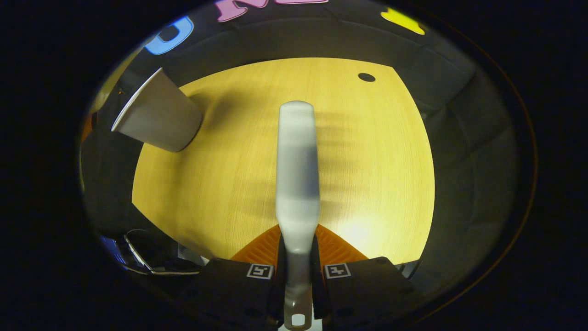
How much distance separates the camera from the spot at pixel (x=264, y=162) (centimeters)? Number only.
22
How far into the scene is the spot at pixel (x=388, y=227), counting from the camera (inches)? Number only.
6
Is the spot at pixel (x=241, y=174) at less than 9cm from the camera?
no
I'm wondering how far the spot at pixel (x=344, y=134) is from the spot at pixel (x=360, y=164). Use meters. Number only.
0.06
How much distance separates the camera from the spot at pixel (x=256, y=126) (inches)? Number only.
9
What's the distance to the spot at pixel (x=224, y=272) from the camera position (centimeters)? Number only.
6
